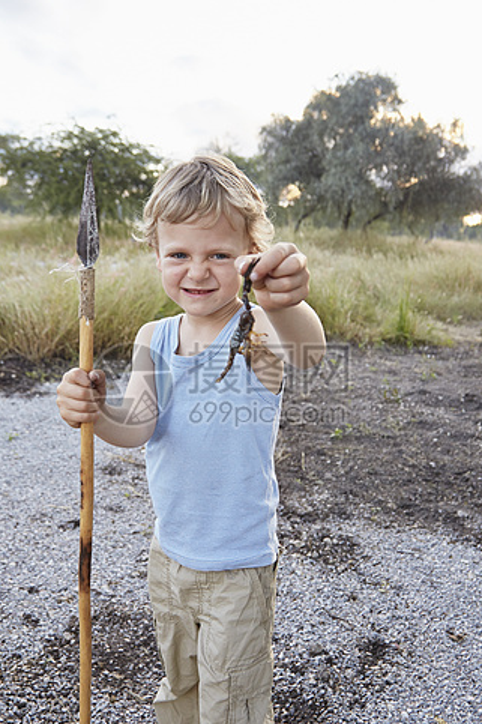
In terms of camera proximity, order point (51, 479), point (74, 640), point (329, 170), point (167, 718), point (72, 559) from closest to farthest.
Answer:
point (167, 718) → point (74, 640) → point (72, 559) → point (51, 479) → point (329, 170)

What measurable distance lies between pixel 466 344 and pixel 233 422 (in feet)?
19.8

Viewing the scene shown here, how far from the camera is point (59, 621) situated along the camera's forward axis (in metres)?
2.08

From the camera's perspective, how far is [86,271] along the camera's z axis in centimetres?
101

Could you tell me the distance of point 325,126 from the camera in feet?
63.3

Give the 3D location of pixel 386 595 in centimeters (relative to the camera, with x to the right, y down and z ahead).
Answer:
(60, 97, 234)

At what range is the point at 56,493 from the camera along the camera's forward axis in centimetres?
305

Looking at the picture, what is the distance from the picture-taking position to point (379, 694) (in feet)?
5.98

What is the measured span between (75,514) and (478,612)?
1.89 metres

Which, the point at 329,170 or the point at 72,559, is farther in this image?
the point at 329,170

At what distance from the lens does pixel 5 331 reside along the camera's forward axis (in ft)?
16.6

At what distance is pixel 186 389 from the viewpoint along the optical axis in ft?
4.40

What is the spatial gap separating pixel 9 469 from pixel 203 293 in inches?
99.6

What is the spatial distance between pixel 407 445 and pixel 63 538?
7.51 ft

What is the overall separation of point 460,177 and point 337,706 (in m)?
20.1

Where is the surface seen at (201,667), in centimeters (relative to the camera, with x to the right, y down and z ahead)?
(-9, 71, 128)

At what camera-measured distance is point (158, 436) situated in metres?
1.37

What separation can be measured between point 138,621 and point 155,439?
110cm

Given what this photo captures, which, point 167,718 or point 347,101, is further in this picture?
point 347,101

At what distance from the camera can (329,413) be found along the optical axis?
4.33 m

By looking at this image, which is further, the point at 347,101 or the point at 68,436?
the point at 347,101

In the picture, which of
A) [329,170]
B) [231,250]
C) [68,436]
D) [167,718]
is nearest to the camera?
[231,250]

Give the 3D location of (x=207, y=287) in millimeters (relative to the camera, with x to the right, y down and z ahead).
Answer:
(-73, -161, 1243)
